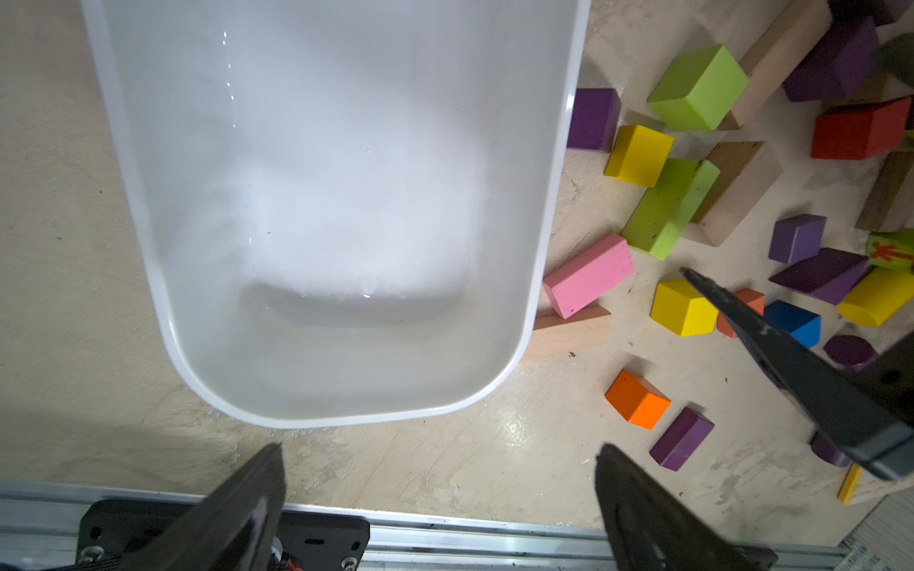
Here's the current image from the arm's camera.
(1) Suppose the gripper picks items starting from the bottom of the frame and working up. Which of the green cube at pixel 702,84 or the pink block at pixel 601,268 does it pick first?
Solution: the pink block
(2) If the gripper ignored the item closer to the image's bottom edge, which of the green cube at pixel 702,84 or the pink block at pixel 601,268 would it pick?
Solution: the green cube
